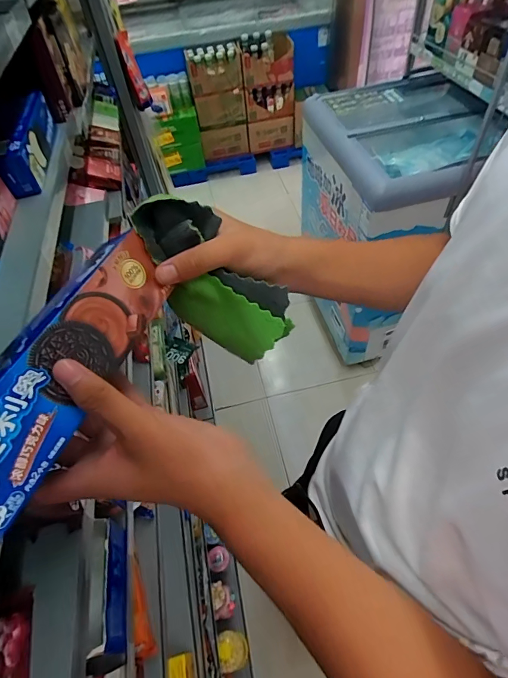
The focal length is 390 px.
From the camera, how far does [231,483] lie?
25.1 centimetres

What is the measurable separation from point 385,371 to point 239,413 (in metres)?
1.397

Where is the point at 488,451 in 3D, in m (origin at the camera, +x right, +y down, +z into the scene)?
(0.123, 0.059, 0.204)

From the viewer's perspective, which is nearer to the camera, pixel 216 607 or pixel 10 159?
pixel 10 159

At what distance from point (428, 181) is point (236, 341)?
0.999m

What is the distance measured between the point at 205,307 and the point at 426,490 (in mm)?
215

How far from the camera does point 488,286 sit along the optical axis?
0.742 ft

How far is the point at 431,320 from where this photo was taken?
27.3 cm

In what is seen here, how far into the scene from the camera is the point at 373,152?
1.268 meters

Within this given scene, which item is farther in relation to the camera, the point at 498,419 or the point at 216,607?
the point at 216,607

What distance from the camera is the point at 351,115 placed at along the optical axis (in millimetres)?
1324

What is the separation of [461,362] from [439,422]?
4.4 cm

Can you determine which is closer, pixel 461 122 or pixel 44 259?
pixel 44 259

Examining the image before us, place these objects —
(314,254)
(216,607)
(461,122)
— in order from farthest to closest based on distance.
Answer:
(461,122), (216,607), (314,254)

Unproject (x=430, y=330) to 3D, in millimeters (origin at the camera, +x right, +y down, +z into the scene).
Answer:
(123, -6, 272)

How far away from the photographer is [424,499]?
0.862 ft

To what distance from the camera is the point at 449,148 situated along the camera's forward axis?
1205mm

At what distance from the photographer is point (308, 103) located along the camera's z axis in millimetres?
1342

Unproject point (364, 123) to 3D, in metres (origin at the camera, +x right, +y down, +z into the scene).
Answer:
(0.371, -0.725, 1.313)

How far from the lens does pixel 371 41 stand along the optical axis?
7.492ft

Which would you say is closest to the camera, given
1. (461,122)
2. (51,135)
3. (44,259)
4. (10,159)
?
(44,259)

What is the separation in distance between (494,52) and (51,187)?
116.0cm

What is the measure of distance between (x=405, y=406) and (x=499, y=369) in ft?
0.330
